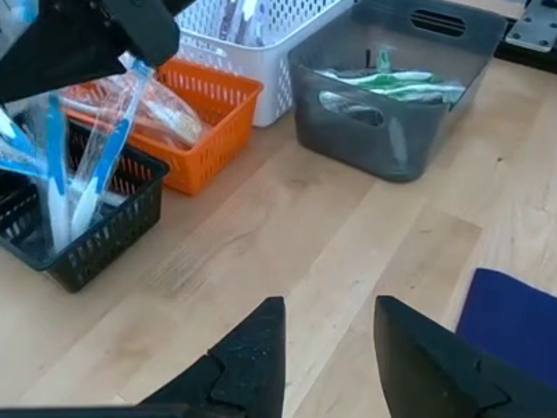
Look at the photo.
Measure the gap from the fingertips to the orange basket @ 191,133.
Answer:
26.9 centimeters.
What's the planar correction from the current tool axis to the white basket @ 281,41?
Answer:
Left 1.4 centimeters / up 7.8 centimeters.
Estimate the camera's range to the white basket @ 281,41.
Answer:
37.4 centimeters.
